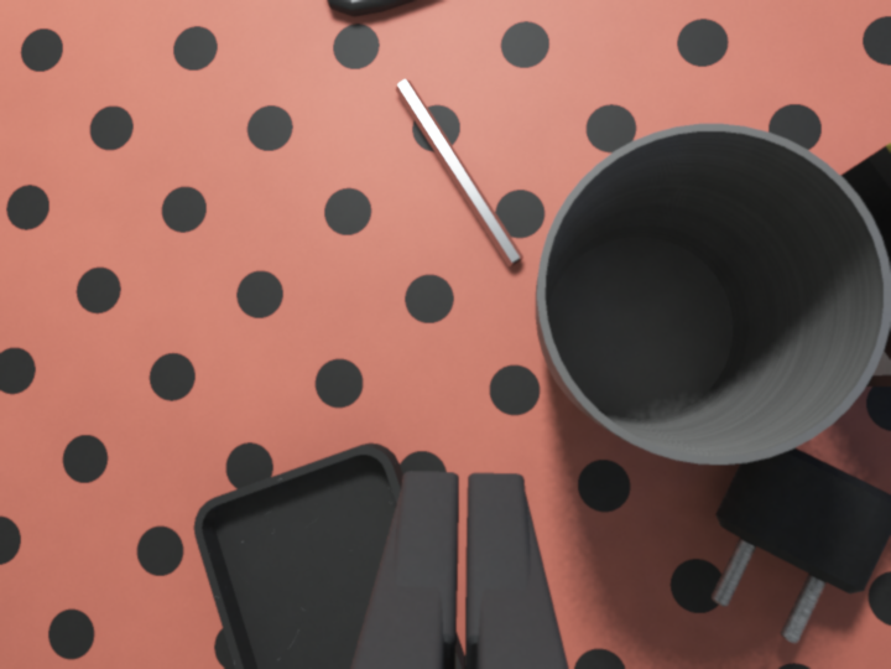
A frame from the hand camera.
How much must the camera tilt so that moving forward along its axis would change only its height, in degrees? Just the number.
7
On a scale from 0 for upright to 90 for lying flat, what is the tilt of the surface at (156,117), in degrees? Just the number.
90
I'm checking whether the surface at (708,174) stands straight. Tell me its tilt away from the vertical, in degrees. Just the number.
2
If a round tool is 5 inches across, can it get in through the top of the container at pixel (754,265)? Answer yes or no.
No
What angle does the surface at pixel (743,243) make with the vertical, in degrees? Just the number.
4
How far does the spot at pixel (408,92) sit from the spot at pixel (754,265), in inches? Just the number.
4
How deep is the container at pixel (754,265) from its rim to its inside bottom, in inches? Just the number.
3
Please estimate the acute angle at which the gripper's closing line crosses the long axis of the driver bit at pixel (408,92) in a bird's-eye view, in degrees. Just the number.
57
